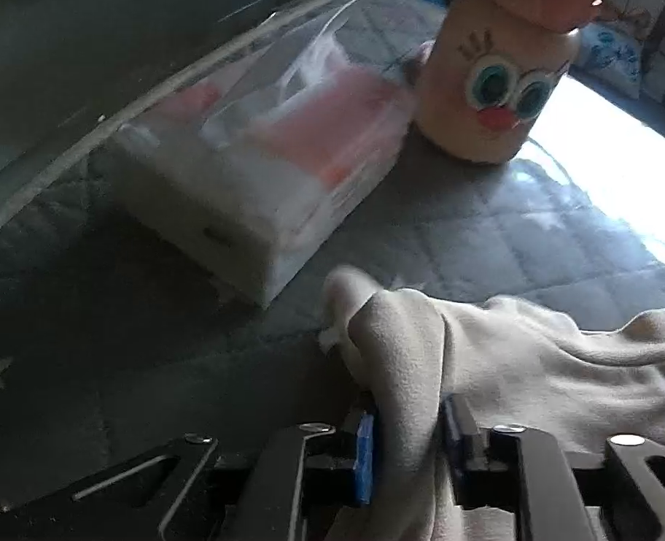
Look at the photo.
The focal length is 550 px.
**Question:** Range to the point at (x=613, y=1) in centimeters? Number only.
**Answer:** 130.2

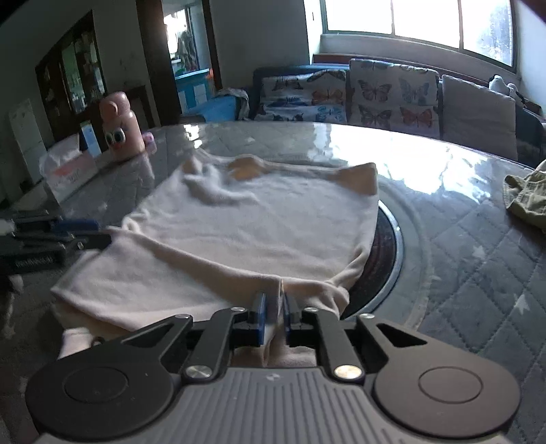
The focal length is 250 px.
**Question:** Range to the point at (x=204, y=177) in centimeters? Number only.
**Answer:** 33.8

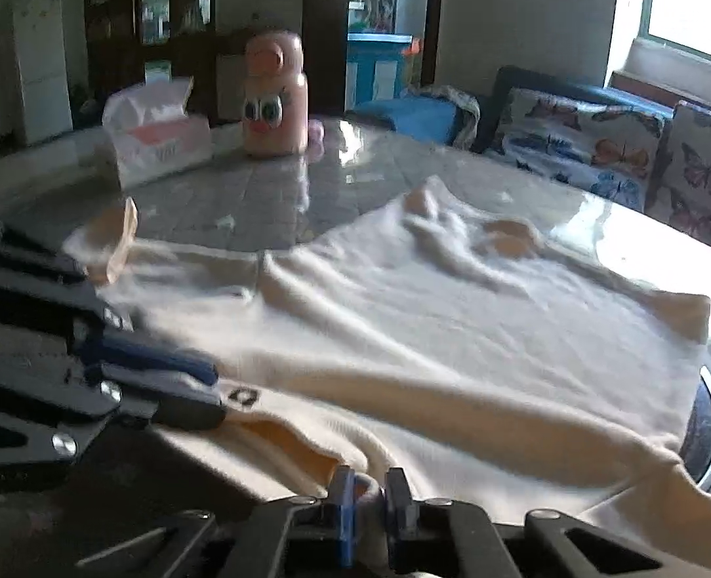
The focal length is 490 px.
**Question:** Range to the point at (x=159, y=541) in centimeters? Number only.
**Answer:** 7.3

